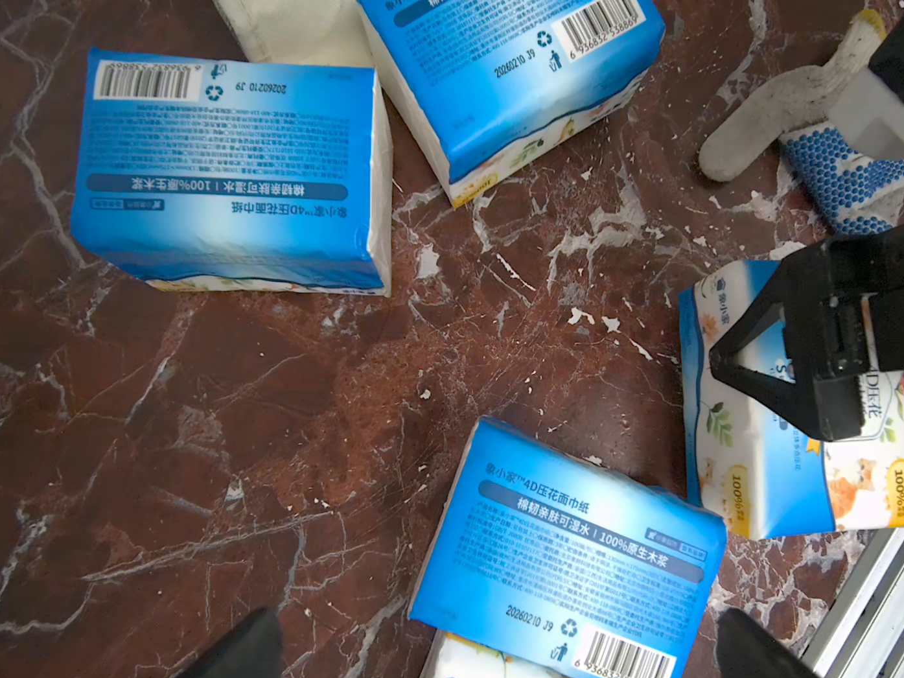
The gripper tips — how far from the paler blue tissue pack at (236, 160)? Measure in metres.
=> 0.217 meters
Operator here: in the gripper camera, should I jog up or down to aim at the pale-blue plastic-wrapped tissue pack at (503, 74)?
=> Up
How far forward until the jaws are level with the pale-blue plastic-wrapped tissue pack at (503, 74)? Measure in metres.
=> 0.193 meters
